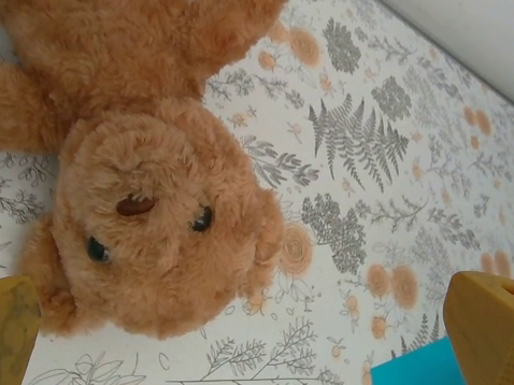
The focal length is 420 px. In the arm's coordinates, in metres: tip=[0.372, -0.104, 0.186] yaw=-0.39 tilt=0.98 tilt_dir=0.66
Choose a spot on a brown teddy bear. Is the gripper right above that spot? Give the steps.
Brown teddy bear: pixel (151, 202)
Going straight down, the gripper lands at: (57, 299)
Gap right in the picture ≈ 0.014 m
Gap up in the picture ≈ 0.037 m
Picture right, in the arm's axes = (cos(yaw), sin(yaw)) = (cos(-0.39), sin(-0.39)) = (0.925, -0.380)
Picture up, in the arm's axes = (-sin(yaw), cos(yaw)) = (0.380, 0.925)
Move = gap right × picture right + gap up × picture up = 0.014 × (0.925, -0.380) + 0.037 × (0.380, 0.925) = (0.027, 0.029) m
Goal = tip + move = (0.372, -0.104) + (0.027, 0.029) = (0.399, -0.075) m
Distance to move = √(0.027² + 0.029²) = 0.040 m
Lined up (within 0.02 m)? 0.040 ≥ 0.02, so no
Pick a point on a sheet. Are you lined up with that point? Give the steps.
Sheet: pixel (420, 373)
Going straight down, the gripper lands at: (57, 299)
Gap right in the picture ≈ 0.335 m
Gap up in the picture ≈ -0.068 m
Picture right, in the arm's axes = (cos(yaw), sin(yaw)) = (cos(-0.39), sin(-0.39)) = (0.925, -0.380)
Picture up, in the arm's axes = (-sin(yaw), cos(yaw)) = (0.380, 0.925)
Move = gap right × picture right + gap up × picture up = 0.335 × (0.925, -0.380) + (-0.068) × (0.380, 0.925) = (0.284, -0.190) m
Goal = tip + move = (0.372, -0.104) + (0.284, -0.190) = (0.656, -0.294) m
Distance to move = √(0.284² + (-0.190)²) = 0.342 m
Lined up (within 0.02 m)? 0.342 ≥ 0.02, so no
